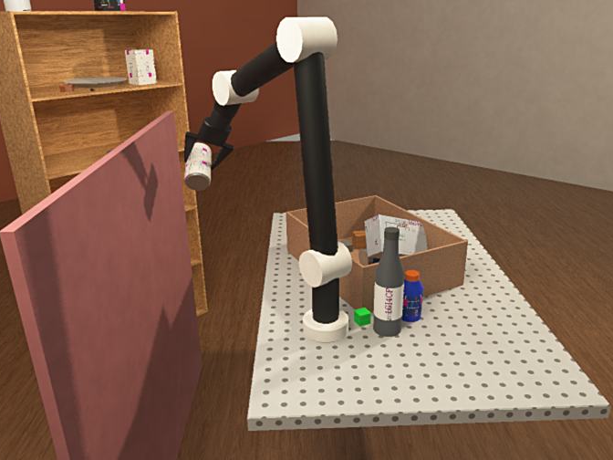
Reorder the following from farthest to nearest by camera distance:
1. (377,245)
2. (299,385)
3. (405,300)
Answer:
(377,245)
(405,300)
(299,385)

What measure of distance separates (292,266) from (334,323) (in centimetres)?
35.5

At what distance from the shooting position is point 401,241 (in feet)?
4.372

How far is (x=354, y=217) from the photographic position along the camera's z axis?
1.568 meters

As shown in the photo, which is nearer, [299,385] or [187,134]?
[299,385]

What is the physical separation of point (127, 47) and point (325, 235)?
5.170ft

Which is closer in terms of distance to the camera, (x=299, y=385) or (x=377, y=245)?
(x=299, y=385)

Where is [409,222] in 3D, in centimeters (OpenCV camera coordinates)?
(27.0, -2.0, 136.8)

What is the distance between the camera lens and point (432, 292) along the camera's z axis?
1.255m

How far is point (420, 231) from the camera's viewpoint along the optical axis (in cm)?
138.2

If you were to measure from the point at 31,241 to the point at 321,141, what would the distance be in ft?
1.649

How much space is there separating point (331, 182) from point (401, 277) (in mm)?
242

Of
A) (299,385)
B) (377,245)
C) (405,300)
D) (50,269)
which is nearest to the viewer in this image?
(50,269)

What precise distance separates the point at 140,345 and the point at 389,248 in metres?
0.671

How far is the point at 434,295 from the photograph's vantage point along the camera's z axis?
1.253m

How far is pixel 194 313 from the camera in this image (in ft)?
6.329

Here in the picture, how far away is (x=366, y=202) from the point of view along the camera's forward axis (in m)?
1.569

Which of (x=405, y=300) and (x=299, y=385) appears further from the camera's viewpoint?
(x=405, y=300)

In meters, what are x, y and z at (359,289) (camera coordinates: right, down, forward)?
(0.119, 0.133, 1.160)

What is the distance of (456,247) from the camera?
124.1 cm

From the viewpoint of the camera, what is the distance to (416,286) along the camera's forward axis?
3.673 ft

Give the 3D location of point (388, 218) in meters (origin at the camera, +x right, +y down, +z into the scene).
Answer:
(0.209, -0.029, 1.329)

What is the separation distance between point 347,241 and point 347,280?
307 millimetres
